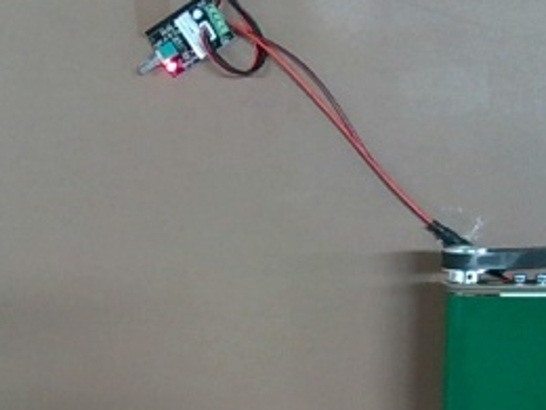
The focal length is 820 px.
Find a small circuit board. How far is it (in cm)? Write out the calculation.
Position in the image: (181, 41)
Opposite edges: (143, 65), (222, 13)
Span in the image = sqrt((222 - 143)**2 + (65 - 13)**2) = 95 px
True span ~ 6.2 cm
Depth = focal length * true span / span in the image = 820 * 6.2 / 95 = 53.5 cm
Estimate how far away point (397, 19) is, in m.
0.536
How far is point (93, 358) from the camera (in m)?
0.578
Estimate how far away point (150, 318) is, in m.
0.572
